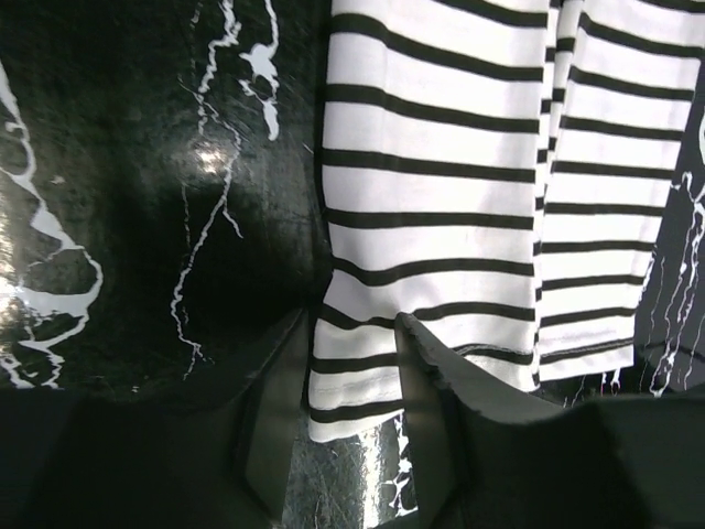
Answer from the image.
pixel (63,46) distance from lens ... 10.3 cm
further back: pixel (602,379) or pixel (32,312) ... Pixel (602,379)
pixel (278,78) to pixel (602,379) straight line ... 25.3 cm
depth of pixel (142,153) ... 11.6 cm
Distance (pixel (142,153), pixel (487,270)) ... 13.2 cm
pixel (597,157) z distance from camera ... 20.2 cm
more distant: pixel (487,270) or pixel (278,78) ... Pixel (487,270)
